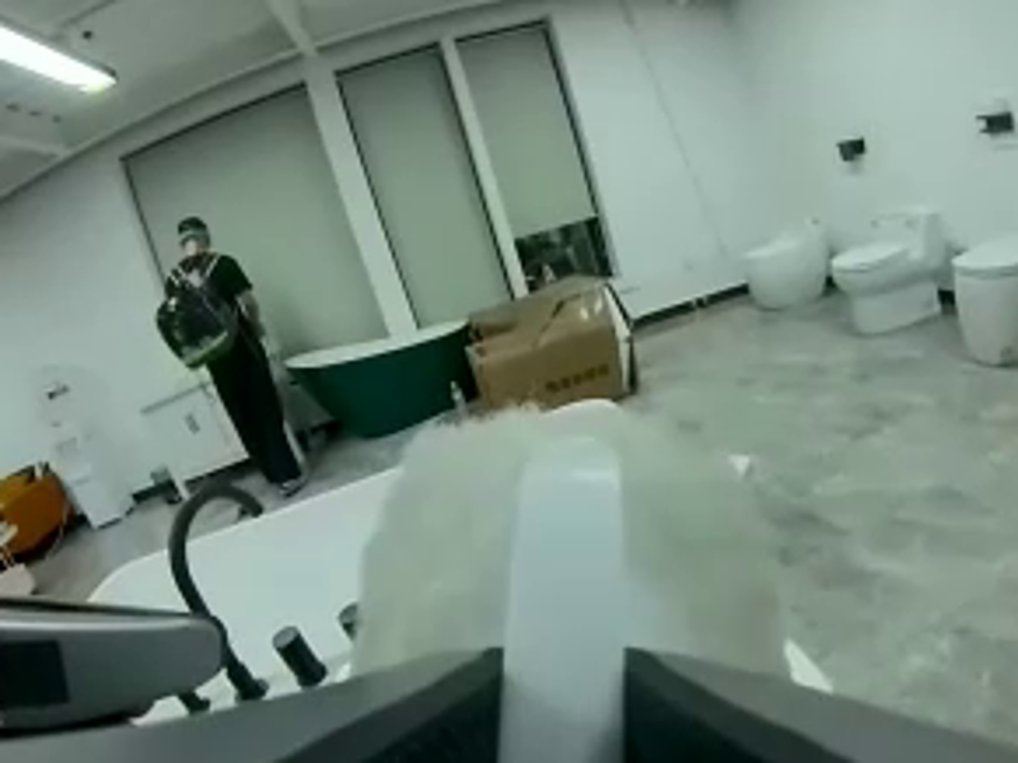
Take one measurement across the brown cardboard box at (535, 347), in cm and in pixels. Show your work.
Real size ≈ 85.4 cm
Edge pixels: (469, 358), (628, 332)
Size in the image = √((628 - 469)² + (358 - 332)²) = 161 px
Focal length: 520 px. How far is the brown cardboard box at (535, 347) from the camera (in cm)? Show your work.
Distance from the camera = focal length · real size / size in the image = 520 · 85.4 / 161 = 275.8 cm
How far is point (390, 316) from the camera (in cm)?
379.7
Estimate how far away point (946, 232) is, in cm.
268.9
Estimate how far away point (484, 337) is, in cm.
333.8
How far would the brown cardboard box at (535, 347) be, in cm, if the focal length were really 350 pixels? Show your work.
Distance from the camera = focal length · real size / size in the image = 350 · 85.4 / 161 = 185.7 cm
